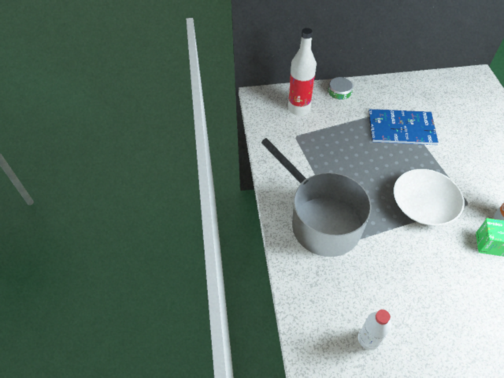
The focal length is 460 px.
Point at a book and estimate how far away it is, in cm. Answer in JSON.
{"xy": [402, 127], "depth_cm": 148.7}
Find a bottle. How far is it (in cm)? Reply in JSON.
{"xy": [302, 76], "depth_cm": 140.5}
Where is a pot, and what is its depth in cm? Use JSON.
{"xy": [326, 209], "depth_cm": 130.7}
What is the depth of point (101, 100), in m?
2.489
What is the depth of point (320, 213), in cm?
130.1
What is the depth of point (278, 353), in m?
1.684
